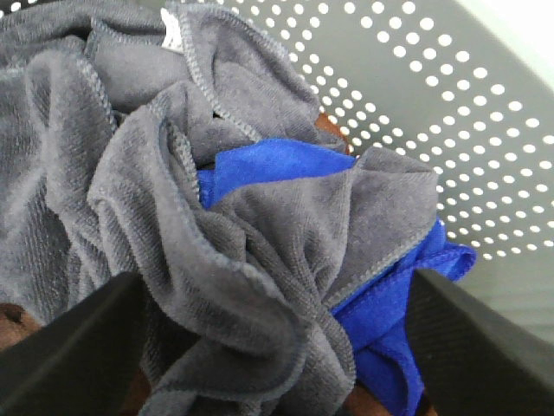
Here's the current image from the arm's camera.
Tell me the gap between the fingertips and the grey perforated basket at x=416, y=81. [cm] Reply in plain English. It measures 13.8 centimeters.
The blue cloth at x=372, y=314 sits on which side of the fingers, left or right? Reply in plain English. Right, that's it.
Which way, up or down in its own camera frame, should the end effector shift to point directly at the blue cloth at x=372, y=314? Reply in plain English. Down, toward the blue cloth at x=372, y=314.
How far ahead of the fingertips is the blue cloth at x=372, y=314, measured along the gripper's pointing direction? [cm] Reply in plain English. It's 7.1 centimeters.
